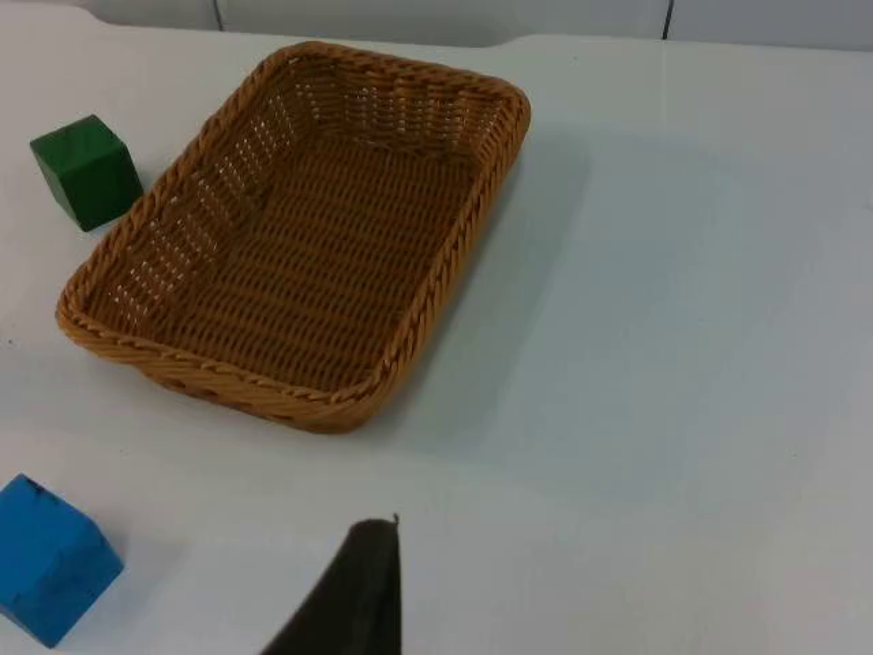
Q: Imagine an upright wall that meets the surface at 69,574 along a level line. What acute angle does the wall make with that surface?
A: About 0°.
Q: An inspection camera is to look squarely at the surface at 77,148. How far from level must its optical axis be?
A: About 89°.
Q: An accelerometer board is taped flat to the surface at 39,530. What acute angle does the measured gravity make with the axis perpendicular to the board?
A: About 1°.
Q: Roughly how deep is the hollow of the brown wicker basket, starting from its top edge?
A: About 0.055 metres.
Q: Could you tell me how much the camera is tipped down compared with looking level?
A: About 49°.
